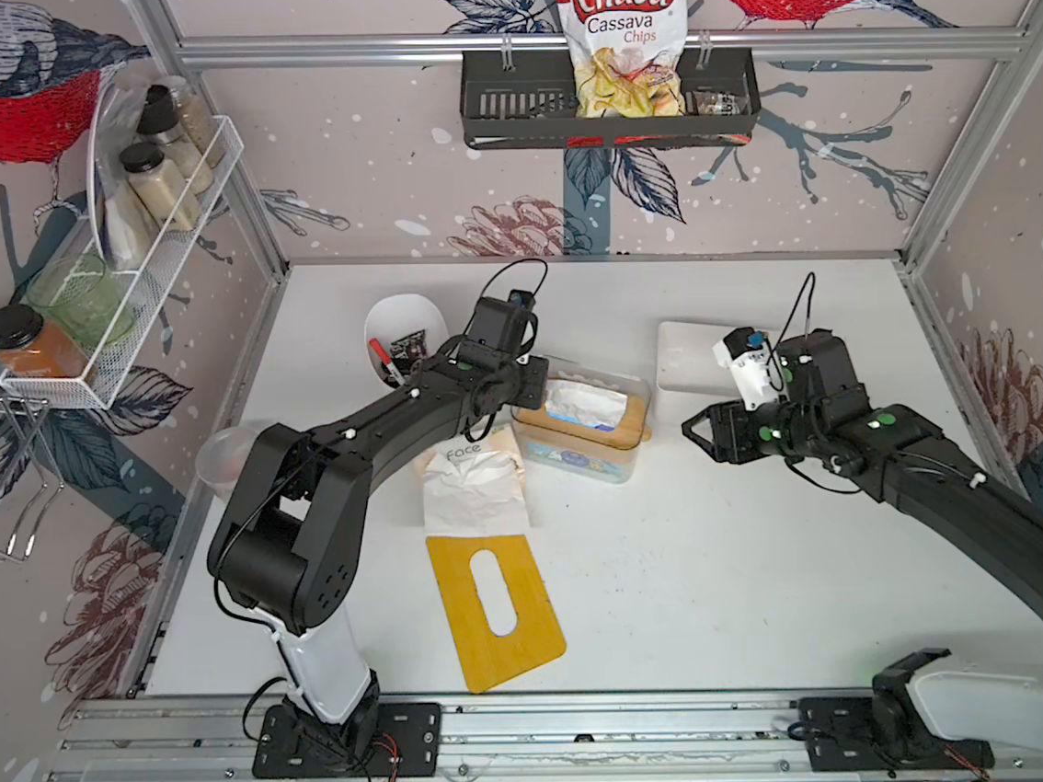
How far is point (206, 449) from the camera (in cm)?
88.8
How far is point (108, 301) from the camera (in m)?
0.684
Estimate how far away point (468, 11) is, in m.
0.948
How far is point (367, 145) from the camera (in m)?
1.101
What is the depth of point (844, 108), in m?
1.080
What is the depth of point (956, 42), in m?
0.971
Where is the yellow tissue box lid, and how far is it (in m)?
(486, 658), 0.802 m
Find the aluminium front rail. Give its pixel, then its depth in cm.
(97, 738), 76.3 cm
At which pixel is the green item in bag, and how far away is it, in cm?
(85, 299), 70.8 cm
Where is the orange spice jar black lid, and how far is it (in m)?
(25, 343), 0.602 m
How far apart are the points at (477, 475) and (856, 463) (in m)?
0.482
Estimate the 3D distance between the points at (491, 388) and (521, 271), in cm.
14.0
